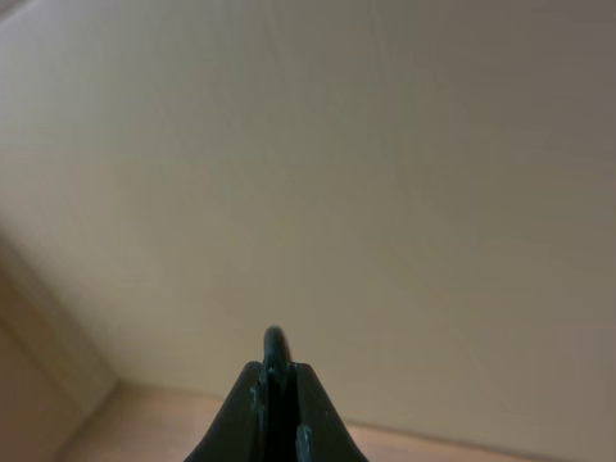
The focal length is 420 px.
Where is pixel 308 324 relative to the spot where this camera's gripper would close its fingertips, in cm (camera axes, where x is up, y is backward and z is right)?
(-10.1, -51.2, 0.6)

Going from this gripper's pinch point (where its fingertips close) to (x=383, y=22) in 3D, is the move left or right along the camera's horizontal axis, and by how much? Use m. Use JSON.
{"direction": "right", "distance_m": 0.066}

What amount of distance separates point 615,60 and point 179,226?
1.620 feet

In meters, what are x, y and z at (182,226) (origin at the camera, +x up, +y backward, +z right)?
(0.006, -0.572, -0.175)

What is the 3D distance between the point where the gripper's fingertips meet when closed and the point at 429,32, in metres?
0.318

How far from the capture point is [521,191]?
0.380 m

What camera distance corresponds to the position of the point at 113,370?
3.254 feet

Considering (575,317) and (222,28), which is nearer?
(222,28)

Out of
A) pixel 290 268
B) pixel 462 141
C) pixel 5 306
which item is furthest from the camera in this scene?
pixel 5 306

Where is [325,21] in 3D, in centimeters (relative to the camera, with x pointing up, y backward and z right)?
(17.6, -34.9, 1.4)

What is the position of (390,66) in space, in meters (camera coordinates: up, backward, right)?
(0.139, -0.354, 0.069)

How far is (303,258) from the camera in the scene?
527 mm

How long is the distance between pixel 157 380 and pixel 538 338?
78.6 centimetres

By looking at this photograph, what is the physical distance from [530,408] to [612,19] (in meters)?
0.455

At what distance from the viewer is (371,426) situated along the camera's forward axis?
2.339 feet

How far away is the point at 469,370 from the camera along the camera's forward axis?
54.4 cm

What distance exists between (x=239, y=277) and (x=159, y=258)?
0.142 metres

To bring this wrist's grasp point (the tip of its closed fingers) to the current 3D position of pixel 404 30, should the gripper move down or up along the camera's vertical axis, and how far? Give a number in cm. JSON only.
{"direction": "up", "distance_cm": 19.4}

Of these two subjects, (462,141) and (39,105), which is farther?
(39,105)

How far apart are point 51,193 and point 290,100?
1.529 feet

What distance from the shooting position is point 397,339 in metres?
0.559

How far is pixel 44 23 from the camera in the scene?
44.2 centimetres

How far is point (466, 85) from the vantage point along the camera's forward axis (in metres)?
0.344

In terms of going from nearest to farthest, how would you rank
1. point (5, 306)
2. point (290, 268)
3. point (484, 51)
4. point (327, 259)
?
1. point (484, 51)
2. point (327, 259)
3. point (290, 268)
4. point (5, 306)

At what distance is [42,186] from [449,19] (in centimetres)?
62.6

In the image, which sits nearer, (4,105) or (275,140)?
(275,140)

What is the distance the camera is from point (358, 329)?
574 mm
